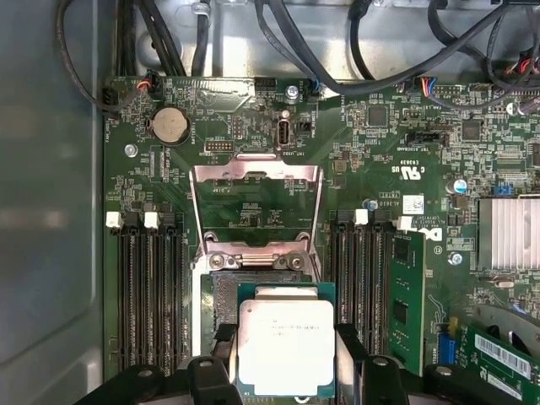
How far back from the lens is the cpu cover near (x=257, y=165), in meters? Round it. 0.20 m
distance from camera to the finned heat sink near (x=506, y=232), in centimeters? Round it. 19 cm
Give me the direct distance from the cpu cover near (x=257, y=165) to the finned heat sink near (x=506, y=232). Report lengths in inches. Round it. 6 in
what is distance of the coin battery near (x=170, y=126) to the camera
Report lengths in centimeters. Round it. 19 cm
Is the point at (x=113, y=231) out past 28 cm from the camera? no
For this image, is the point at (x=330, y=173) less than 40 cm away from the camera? yes
